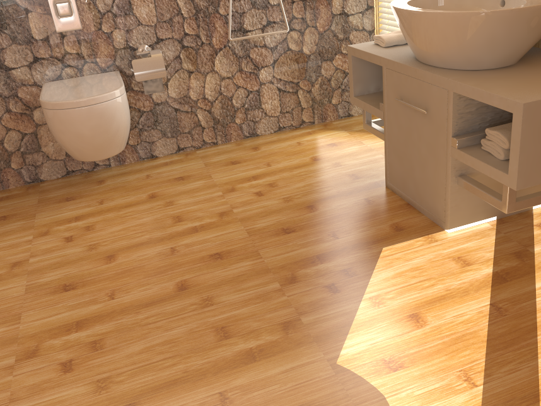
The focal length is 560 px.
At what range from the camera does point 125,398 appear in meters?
1.48

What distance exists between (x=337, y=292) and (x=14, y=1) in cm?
202

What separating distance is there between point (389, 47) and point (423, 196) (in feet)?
2.21

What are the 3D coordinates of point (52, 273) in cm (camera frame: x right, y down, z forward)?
(-82, 26, 211)

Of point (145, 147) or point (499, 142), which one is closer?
point (499, 142)

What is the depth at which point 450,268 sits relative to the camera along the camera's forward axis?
1.84 meters

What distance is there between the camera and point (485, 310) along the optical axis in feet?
5.35

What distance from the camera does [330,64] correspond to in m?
3.20

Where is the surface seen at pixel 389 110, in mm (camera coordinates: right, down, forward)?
(484, -379, 2264)

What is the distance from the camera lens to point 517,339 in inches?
59.3

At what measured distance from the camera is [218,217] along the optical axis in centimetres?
237

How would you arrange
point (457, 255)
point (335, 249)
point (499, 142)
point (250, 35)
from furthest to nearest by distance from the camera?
point (250, 35), point (335, 249), point (457, 255), point (499, 142)

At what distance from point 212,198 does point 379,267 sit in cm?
95

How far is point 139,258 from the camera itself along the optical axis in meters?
2.14

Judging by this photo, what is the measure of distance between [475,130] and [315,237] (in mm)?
694

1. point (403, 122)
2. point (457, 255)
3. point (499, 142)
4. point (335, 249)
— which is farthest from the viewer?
point (403, 122)

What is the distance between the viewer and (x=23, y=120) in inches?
111

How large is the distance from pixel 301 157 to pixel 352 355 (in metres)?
1.51

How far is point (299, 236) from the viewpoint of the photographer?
7.06ft

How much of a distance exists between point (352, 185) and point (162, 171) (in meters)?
1.02

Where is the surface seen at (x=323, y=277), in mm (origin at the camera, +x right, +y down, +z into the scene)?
(180, 250, 1884)

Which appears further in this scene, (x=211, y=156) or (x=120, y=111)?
(x=211, y=156)

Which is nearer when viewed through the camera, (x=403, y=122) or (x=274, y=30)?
(x=403, y=122)
